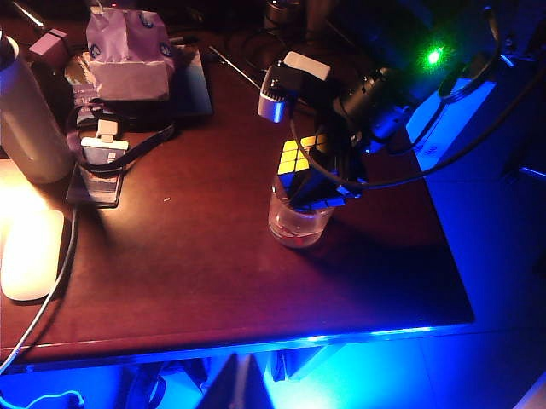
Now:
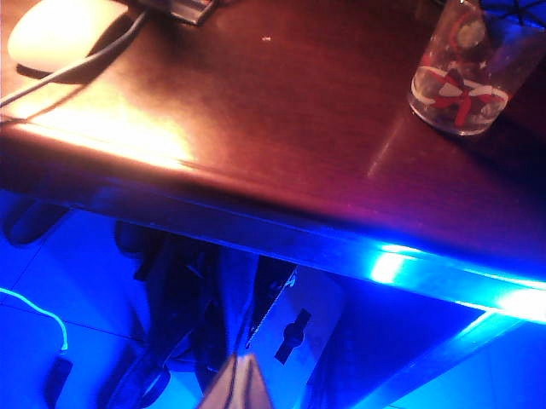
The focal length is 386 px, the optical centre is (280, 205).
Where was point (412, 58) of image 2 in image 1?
[268, 177]
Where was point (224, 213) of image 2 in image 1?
[176, 352]
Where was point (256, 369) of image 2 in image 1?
on the gripper
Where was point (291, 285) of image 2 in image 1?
hidden
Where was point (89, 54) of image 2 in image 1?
[58, 271]
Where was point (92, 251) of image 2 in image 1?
hidden
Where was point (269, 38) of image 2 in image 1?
[168, 198]
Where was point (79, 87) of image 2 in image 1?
[59, 301]
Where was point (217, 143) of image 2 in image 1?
[159, 311]
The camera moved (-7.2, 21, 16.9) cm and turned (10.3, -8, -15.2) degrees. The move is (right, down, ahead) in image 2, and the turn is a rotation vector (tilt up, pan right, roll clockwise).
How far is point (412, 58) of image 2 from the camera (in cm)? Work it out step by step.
Same point in image 1: (268, 177)
Lens distortion: small
Without the rotation = (268, 177) rotated by (-10.3, 8, 15.2) degrees = (320, 251)
Shift in y = 251 - 58 = 193 px
Pixels from centre = 251 - 205 = 46 px
Depth = (focal length * move down - pixels from centre * move ahead) / shift = (386 * 21 - 46 * 16.9) / 193 = (8106 - 777.4) / 193 = 7328.6 / 193 = 38.0 cm
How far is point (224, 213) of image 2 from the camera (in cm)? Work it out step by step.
Same point in image 1: (176, 352)
Lens distortion: small
Without the rotation = (176, 352) rotated by (-10.3, 8, 15.2) degrees = (180, 402)
Shift in y = 402 - 213 = 189 px
Pixels from centre = 402 - 205 = 197 px
Depth = (focal length * move down - pixels from centre * move ahead) / shift = (386 * 21 - 197 * 16.9) / 189 = (8106 - 3329.3) / 189 = 4776.7 / 189 = 25.3 cm
